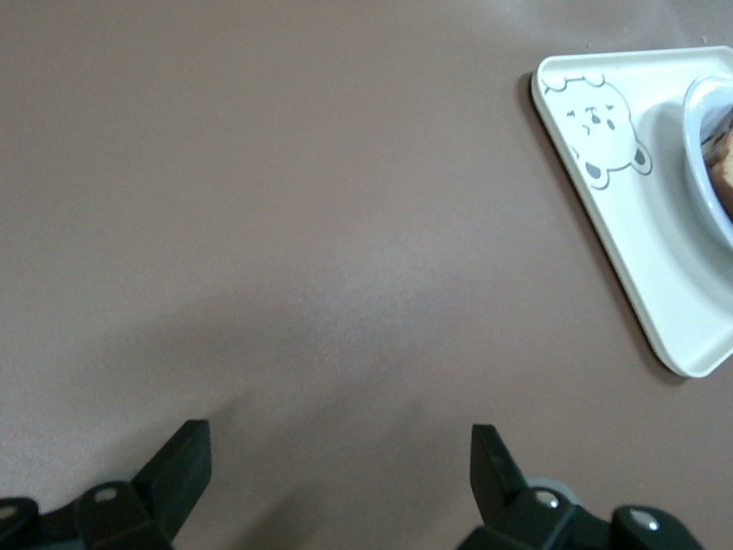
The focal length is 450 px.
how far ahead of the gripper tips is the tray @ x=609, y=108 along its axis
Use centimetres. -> 26.0cm
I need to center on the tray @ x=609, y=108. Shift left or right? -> right
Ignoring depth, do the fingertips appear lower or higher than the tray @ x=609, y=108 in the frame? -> lower
